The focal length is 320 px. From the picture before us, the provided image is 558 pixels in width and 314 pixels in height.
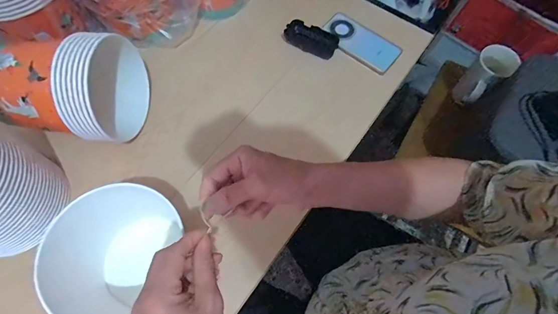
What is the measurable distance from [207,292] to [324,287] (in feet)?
0.798

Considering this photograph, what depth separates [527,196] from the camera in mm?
302

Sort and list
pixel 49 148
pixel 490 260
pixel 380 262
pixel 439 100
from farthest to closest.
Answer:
1. pixel 439 100
2. pixel 49 148
3. pixel 380 262
4. pixel 490 260

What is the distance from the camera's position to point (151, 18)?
58.6 centimetres

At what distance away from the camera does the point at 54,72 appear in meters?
0.430

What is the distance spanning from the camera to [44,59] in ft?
1.466

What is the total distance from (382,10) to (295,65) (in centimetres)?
24.5

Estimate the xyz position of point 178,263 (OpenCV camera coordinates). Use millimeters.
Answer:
(-96, 102, 302)

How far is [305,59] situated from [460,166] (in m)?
0.363

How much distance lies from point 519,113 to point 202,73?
0.578 meters

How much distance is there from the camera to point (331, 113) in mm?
598

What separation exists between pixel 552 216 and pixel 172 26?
2.048ft

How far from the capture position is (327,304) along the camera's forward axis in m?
0.474

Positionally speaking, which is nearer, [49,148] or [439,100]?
[49,148]

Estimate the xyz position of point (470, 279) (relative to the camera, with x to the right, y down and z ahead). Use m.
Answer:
(0.163, 0.104, 0.269)

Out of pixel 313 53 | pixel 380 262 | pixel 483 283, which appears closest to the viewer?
pixel 483 283

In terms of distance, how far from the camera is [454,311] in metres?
0.255

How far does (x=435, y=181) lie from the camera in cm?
38.0

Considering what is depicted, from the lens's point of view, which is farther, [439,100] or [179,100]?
[439,100]

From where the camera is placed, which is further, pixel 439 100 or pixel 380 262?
pixel 439 100

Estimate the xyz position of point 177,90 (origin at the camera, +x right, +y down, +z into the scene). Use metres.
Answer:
(-0.193, -0.128, 0.605)

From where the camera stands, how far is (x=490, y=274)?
0.848 feet

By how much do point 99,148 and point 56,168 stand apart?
72mm
